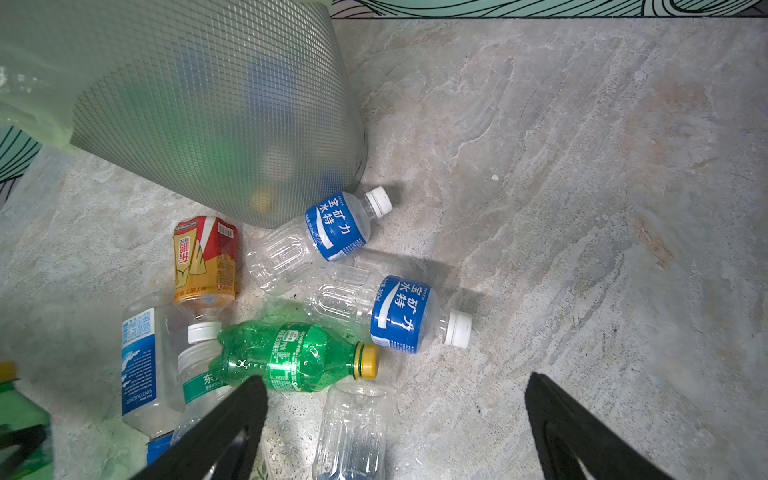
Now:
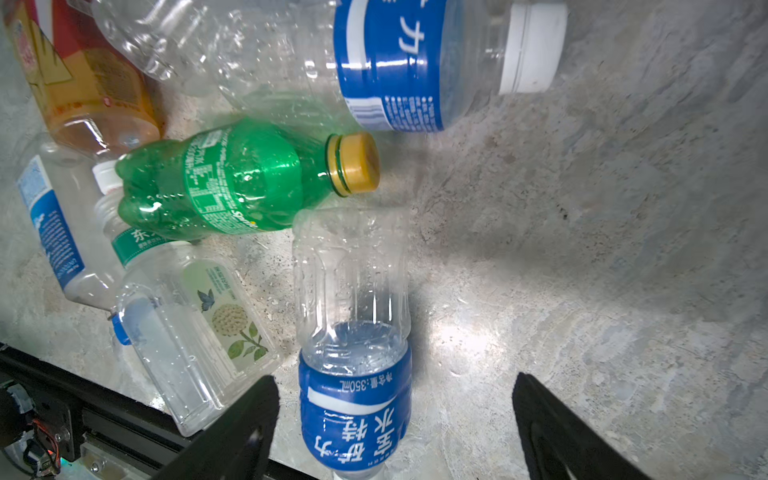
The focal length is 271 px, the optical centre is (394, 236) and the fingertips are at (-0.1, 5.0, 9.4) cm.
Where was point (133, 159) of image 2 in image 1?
[232, 333]
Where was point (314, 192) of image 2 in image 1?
[340, 374]
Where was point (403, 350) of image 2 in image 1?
out of view
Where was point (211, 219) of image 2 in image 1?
[275, 383]
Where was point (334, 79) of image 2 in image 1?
[368, 322]
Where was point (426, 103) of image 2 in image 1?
[410, 348]
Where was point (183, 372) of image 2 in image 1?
out of view
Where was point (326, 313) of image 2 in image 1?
[340, 464]
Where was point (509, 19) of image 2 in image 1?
[449, 316]
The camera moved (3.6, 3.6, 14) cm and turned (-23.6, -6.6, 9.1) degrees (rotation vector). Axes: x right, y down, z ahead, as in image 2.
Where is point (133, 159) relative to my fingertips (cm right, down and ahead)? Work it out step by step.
Match in image 1: (232, 333)
Lens distortion: small
Without the rotation = (232, 333) rotated by (23.6, 6.6, -9.1) degrees = (288, 235)
Parallax in x = 288 - 133 = 155 px
Pixels from centre = 288 - 394 = -106 px
Depth = (focal length * move right - pixels from centre * move ahead) / parallax = (271 * 3.6 - (-106) * 14) / 155 = (975.6 - (-1484)) / 155 = 2459.6 / 155 = 15.9 cm
Right of the camera ≈ -15.4 cm
Down from the camera ≈ -4.2 cm
From the fingertips = (right, down, depth) - fingertips = (-15.4, -4.2, 15.9) - (-0.1, 5.0, 9.4) = (-15.3, -9.2, 6.5) cm
Between the fingers? no
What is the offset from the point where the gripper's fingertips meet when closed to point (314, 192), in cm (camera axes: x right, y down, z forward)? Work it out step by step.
Match in image 1: (340, 374)
Lens distortion: small
Without the rotation = (340, 374) rotated by (23.6, 6.6, -9.1) degrees = (388, 255)
Parallax in x = 388 - 314 = 74 px
Pixels from centre = 388 - 394 = -6 px
Depth = (focal length * move right - pixels from centre * move ahead) / parallax = (271 * 3.6 - (-6) * 14) / 74 = (975.6 - (-84)) / 74 = 1059.6 / 74 = 14.3 cm
Right of the camera = (x - centre x) * depth / focal length = (314 - 394) * 14.3 / 271 = -4.2 cm
Down from the camera = (y - centre y) * depth / focal length = (192 - 236) * 14.3 / 271 = -2.3 cm
From the fingertips = (right, down, depth) - fingertips = (-4.2, -2.3, 14.3) - (-0.1, 5.0, 9.4) = (-4.1, -7.3, 4.9) cm
Between the fingers? no
